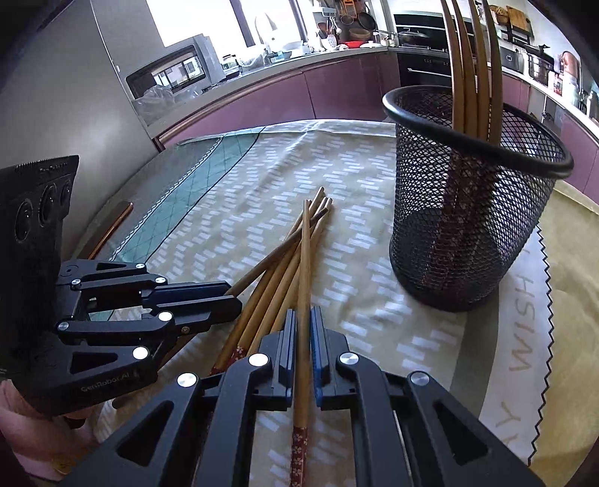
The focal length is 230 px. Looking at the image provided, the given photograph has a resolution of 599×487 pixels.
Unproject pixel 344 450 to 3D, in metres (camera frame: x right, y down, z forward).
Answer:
(0.021, 0.090, 0.080)

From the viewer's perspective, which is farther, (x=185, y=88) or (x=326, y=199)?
(x=185, y=88)

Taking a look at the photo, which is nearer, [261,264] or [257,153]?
[261,264]

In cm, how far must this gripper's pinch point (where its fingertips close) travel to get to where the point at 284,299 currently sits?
1.8

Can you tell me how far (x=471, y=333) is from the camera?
0.10 metres

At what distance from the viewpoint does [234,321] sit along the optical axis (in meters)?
0.14

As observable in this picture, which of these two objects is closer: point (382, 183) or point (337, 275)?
point (337, 275)

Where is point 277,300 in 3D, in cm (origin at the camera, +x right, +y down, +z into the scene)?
(-1.4, 2.4, 13.4)

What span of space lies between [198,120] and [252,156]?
462 millimetres

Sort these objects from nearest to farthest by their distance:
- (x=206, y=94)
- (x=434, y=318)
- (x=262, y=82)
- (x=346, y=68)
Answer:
(x=434, y=318) < (x=206, y=94) < (x=262, y=82) < (x=346, y=68)

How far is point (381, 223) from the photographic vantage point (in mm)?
157

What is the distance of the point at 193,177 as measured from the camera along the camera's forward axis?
28.9 cm

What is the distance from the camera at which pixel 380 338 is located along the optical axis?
11.0cm

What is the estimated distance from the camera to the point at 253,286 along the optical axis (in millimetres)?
151

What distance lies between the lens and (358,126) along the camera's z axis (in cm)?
23.2

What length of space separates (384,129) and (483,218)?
0.680ft

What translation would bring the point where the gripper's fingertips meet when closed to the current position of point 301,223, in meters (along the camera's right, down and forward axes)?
(-0.001, -0.063, 0.038)

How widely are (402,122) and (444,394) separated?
0.294 feet

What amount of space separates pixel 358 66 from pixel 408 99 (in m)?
1.60

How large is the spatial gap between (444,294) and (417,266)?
2.1 cm

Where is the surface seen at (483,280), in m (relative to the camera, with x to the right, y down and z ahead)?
(0.087, 0.010, 0.084)

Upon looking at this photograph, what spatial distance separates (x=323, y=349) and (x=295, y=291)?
56 millimetres

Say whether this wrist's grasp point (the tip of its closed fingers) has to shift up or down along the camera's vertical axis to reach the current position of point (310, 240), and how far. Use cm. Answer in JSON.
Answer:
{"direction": "up", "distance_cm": 4.9}

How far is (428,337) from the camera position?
0.337 ft

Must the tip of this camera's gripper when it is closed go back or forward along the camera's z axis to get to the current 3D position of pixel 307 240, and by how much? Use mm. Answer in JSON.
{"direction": "forward", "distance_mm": 21}

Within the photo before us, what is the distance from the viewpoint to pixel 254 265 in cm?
16.2

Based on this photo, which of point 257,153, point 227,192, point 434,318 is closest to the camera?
point 434,318
